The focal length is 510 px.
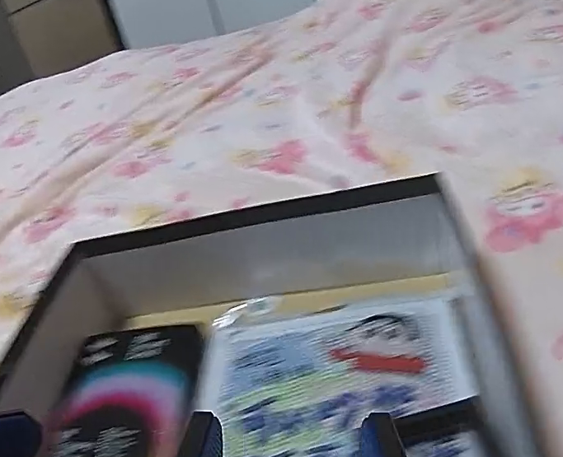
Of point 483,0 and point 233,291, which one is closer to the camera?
point 233,291

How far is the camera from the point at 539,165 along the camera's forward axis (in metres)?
0.410

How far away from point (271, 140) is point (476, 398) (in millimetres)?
465

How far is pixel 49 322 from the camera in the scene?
339mm

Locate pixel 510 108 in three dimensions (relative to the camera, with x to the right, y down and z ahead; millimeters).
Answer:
(240, -134, 495)

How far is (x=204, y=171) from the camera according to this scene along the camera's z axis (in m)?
0.633

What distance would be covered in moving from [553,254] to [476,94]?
26.7cm

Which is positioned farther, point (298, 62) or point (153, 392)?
point (298, 62)

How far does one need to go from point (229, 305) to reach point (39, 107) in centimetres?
88.6

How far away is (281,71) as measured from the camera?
2.883ft

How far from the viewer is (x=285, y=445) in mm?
265

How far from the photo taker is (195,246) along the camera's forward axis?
38.9 centimetres

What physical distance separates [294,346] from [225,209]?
24.8 centimetres

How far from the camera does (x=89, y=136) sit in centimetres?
84.0

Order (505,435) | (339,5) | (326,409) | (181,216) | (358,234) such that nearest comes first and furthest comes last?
1. (505,435)
2. (326,409)
3. (358,234)
4. (181,216)
5. (339,5)

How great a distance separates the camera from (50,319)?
1.122 feet

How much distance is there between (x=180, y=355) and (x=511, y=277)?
246 mm

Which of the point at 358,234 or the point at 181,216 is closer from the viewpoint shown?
the point at 358,234

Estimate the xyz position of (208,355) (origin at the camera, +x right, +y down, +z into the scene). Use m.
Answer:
(-0.051, 0.087, 0.344)

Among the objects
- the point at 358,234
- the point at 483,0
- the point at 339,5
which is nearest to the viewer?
the point at 358,234

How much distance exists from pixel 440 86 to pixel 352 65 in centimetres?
21.0

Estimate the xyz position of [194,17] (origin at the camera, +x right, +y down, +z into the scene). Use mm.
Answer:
(-334, -828, 1855)

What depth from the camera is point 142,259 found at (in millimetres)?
398
